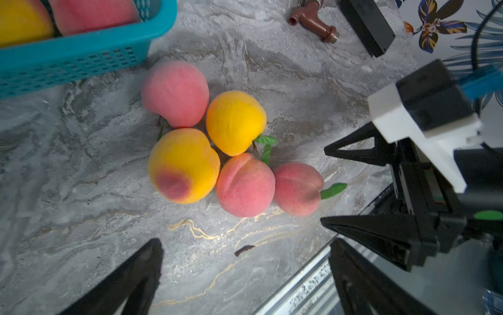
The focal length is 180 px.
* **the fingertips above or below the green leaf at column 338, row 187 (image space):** below
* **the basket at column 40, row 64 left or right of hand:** left
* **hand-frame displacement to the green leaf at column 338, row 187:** right 12.5 centimeters / down 6.5 centimeters / forward 13.1 centimeters
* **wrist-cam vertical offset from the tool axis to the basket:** up 8.2 centimeters
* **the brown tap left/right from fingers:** right 10.5 centimeters
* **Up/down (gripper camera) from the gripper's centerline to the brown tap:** up
